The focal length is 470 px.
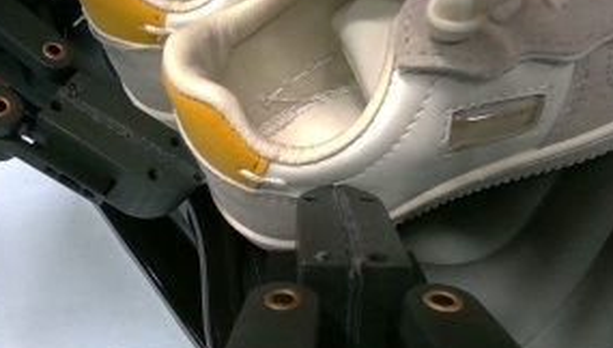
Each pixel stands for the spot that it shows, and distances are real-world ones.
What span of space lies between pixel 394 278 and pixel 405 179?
5.3 cm

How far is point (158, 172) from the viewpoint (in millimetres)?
116

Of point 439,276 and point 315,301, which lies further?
point 439,276

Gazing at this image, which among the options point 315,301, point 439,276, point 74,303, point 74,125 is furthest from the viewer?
point 74,303

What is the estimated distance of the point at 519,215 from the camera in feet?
0.462

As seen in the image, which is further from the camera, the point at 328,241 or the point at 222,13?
the point at 222,13

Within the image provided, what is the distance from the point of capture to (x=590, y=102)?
0.123m

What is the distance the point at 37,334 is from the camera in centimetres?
23.0

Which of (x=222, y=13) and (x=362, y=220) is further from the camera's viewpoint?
(x=222, y=13)

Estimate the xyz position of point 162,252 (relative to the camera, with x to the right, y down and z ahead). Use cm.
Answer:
(-7.9, 4.3, 25.1)

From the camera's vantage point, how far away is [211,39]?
12.1 cm

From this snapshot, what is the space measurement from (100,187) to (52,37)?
0.039 meters

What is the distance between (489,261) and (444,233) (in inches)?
0.59

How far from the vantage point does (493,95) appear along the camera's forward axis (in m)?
0.113

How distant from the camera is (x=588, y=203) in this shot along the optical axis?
13.7 centimetres

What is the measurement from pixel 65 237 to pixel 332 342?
0.239m

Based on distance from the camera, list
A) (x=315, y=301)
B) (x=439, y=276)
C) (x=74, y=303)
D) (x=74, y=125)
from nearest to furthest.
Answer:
1. (x=315, y=301)
2. (x=74, y=125)
3. (x=439, y=276)
4. (x=74, y=303)

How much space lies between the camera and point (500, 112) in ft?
0.384

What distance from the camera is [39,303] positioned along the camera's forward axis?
240 mm

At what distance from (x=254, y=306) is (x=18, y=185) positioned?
283 millimetres

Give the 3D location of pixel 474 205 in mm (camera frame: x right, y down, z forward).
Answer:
(51, 10, 145)

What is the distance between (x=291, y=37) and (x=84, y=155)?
2.52 inches

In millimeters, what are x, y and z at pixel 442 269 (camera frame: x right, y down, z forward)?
(40, 28, 139)
